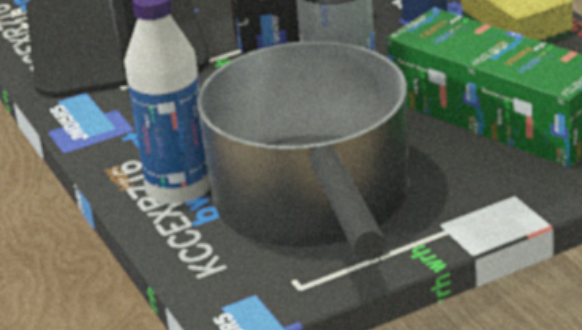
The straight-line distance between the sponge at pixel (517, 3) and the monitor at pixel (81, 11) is 0.45 metres.
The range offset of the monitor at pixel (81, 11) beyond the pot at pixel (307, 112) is 0.24 metres.
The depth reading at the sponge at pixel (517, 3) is 1.47 metres.
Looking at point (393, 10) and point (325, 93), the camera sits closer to point (325, 93).
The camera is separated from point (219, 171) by 1.24 metres.
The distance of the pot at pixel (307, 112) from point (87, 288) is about 0.80 metres.
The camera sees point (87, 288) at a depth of 2.08 metres.
